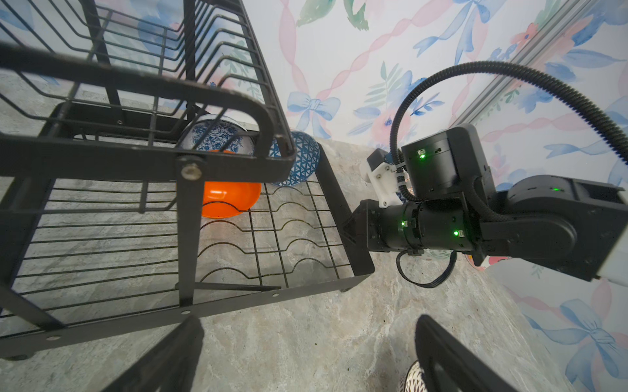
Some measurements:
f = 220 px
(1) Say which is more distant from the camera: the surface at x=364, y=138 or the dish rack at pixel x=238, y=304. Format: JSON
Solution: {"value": "surface at x=364, y=138"}
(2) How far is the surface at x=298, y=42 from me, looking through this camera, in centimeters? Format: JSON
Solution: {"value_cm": 45.7}
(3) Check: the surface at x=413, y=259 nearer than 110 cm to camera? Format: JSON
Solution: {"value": true}
